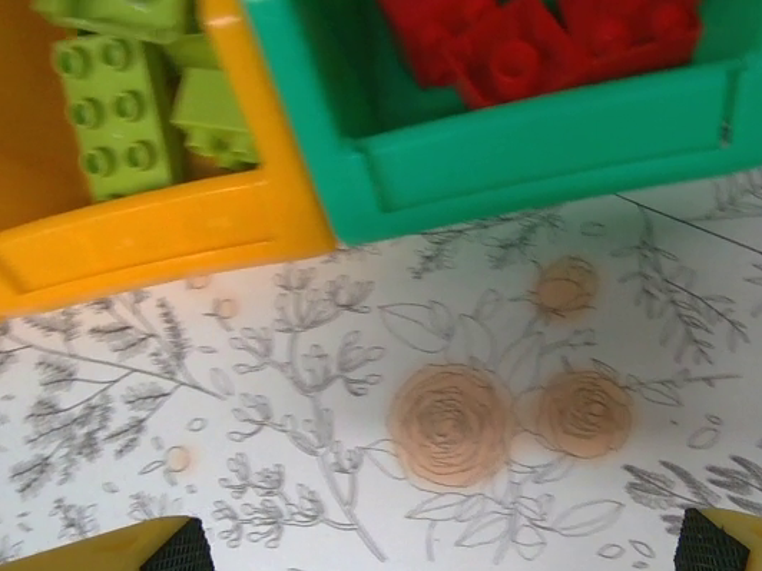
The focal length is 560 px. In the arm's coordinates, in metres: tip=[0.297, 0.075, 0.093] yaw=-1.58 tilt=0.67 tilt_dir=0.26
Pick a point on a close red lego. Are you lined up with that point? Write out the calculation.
Close red lego: pixel (516, 55)
Where the gripper would land if lowered vertically: (496, 492)
Offset right in the picture ≈ 0.015 m
Offset up in the picture ≈ 0.125 m
Picture right, in the arm's axes = (cos(yaw), sin(yaw)) = (cos(-1.58), sin(-1.58)) = (-0.009, -1.000)
Picture up, in the arm's axes = (-sin(yaw), cos(yaw)) = (1.000, -0.009)
Move = offset right × picture right + offset up × picture up = 0.015 × (-0.009, -1.000) + 0.125 × (1.000, -0.009) = (0.125, -0.016) m
Goal = tip + move = (0.297, 0.075) + (0.125, -0.016) = (0.422, 0.059) m
Distance to move = √(0.125² + (-0.016)²) = 0.126 m
Lined up (within 0.02 m)? 0.126 ≥ 0.02, so no
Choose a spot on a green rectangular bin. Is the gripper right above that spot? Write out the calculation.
Green rectangular bin: pixel (401, 162)
Where the gripper would land if lowered vertically: (496, 492)
Offset right in the picture ≈ -0.016 m
Offset up in the picture ≈ 0.087 m
Picture right, in the arm's axes = (cos(yaw), sin(yaw)) = (cos(-1.58), sin(-1.58)) = (-0.009, -1.000)
Picture up, in the arm's axes = (-sin(yaw), cos(yaw)) = (1.000, -0.009)
Move = offset right × picture right + offset up × picture up = -0.016 × (-0.009, -1.000) + 0.087 × (1.000, -0.009) = (0.087, 0.015) m
Goal = tip + move = (0.297, 0.075) + (0.087, 0.015) = (0.384, 0.090) m
Distance to move = √(0.087² + 0.015²) = 0.088 m
Lined up (within 0.02 m)? 0.088 ≥ 0.02, so no
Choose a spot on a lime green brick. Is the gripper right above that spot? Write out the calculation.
Lime green brick: pixel (112, 76)
Where the gripper would land if lowered vertically: (496, 492)
Offset right in the picture ≈ -0.115 m
Offset up in the picture ≈ 0.134 m
Picture right, in the arm's axes = (cos(yaw), sin(yaw)) = (cos(-1.58), sin(-1.58)) = (-0.009, -1.000)
Picture up, in the arm's axes = (-sin(yaw), cos(yaw)) = (1.000, -0.009)
Move = offset right × picture right + offset up × picture up = -0.115 × (-0.009, -1.000) + 0.134 × (1.000, -0.009) = (0.135, 0.114) m
Goal = tip + move = (0.297, 0.075) + (0.135, 0.114) = (0.432, 0.189) m
Distance to move = √(0.135² + 0.114²) = 0.177 m
Lined up (within 0.02 m)? 0.177 ≥ 0.02, so no
